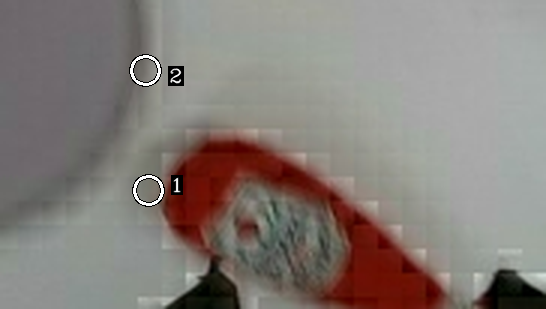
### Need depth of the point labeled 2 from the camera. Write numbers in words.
Five hundred thirty-nine millimetres

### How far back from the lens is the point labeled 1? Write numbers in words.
Five hundred forty-two millimetres

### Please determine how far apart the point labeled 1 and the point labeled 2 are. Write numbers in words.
Seventy-one millimetres

